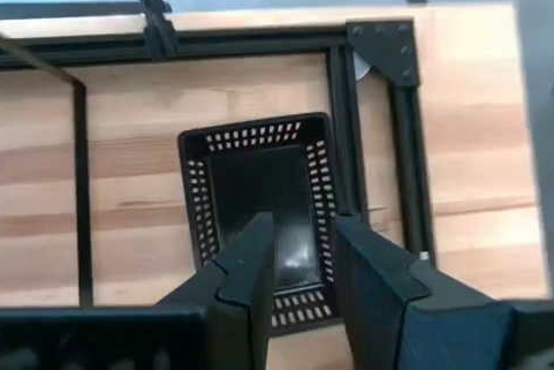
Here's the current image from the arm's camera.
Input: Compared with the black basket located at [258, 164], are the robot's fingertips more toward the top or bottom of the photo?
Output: bottom
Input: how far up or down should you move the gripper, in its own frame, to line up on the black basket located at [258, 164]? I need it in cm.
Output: down: 6.0
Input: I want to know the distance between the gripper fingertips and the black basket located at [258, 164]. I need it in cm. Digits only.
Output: 22.0
